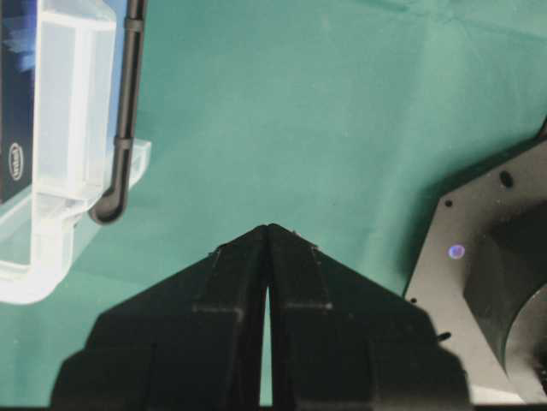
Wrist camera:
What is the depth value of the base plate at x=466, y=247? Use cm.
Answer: 40.1 centimetres
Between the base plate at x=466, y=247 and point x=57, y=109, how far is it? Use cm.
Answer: 29.5 centimetres
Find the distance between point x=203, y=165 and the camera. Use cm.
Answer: 39.6 centimetres
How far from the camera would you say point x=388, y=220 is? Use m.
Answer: 0.405 metres
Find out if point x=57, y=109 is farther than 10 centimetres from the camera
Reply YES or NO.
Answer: YES
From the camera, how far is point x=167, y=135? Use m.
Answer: 0.387 metres
